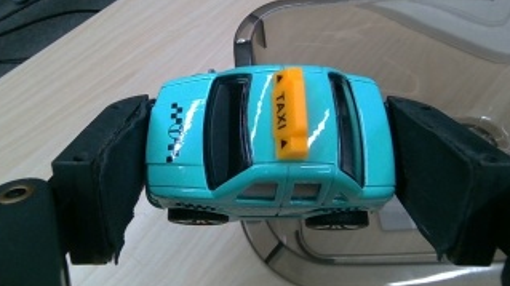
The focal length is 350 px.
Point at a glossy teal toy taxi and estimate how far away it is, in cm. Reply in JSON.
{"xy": [267, 139], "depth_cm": 6.7}
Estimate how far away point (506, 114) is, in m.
0.29
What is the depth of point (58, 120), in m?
0.34
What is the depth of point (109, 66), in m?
0.38
